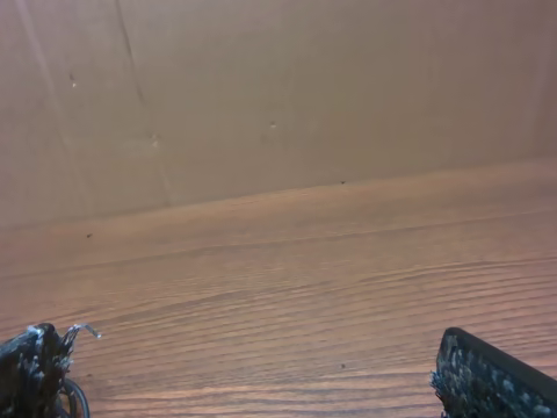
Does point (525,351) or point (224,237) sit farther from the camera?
Point (224,237)
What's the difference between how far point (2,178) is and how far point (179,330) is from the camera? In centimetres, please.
24 centimetres
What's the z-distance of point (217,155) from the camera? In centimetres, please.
61 centimetres
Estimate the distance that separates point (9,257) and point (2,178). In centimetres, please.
15 centimetres
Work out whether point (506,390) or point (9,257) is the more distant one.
Point (9,257)
